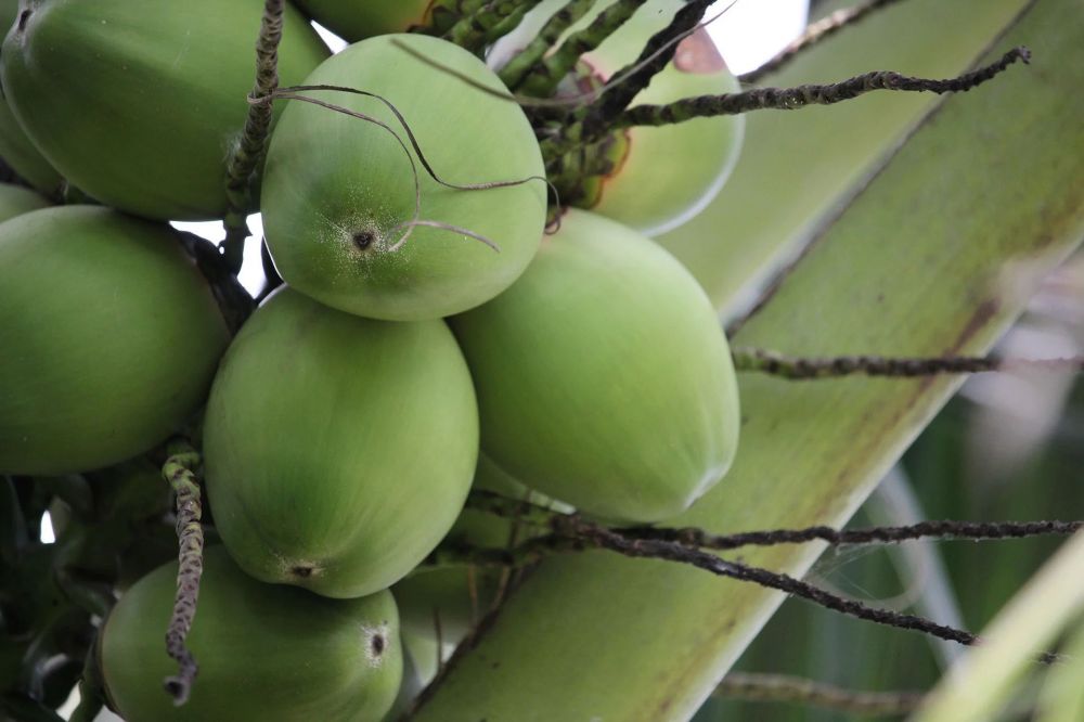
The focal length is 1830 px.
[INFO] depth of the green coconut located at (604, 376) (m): 1.26
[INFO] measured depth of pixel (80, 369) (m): 1.22
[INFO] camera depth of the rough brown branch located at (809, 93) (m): 1.15
